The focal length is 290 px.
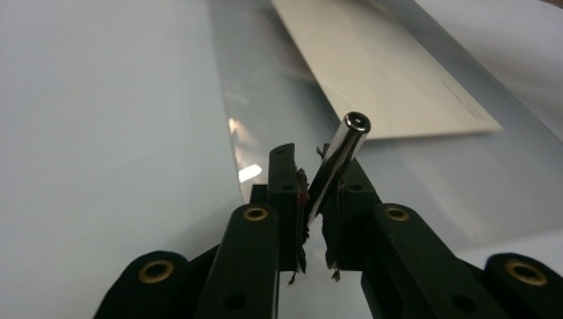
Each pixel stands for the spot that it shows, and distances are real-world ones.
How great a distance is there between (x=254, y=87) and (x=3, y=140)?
0.148 m

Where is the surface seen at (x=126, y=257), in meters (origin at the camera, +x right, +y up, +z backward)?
(-0.068, -0.043, -0.126)

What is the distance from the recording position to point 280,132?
0.187m

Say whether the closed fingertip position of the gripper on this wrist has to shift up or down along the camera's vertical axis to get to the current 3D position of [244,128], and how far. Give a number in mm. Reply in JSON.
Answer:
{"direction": "up", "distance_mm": 28}

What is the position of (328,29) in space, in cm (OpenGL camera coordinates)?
(4.5, 12.3, -27.2)

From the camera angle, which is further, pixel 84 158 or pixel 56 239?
pixel 84 158

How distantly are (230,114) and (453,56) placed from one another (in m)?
0.241

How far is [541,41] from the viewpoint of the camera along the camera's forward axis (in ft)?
1.132

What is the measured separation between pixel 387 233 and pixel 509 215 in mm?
157

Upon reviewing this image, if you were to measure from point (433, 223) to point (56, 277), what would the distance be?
0.183 m

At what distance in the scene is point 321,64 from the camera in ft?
0.767

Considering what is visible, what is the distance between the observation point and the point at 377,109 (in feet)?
0.695

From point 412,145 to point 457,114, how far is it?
6.2cm

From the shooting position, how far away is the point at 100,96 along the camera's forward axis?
7.24 inches

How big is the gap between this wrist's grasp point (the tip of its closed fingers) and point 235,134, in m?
0.080

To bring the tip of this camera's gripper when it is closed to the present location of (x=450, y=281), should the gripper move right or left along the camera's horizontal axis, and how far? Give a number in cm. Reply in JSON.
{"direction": "right", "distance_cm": 2.1}

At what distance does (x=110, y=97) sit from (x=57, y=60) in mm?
57

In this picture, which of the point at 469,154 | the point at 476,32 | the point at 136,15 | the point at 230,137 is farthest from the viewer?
the point at 476,32

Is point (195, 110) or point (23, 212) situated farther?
point (195, 110)

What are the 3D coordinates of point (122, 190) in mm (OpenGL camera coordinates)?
(-81, -16, -146)

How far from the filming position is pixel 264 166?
16.9 centimetres

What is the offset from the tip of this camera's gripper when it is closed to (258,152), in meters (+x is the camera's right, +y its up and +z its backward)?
(-0.024, 0.012, -0.060)

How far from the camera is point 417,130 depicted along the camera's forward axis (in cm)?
20.5

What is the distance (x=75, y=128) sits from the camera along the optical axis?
6.50 inches

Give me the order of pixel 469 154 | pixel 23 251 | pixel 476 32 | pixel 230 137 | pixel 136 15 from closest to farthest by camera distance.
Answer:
1. pixel 23 251
2. pixel 230 137
3. pixel 469 154
4. pixel 136 15
5. pixel 476 32

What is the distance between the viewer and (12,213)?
0.131 m
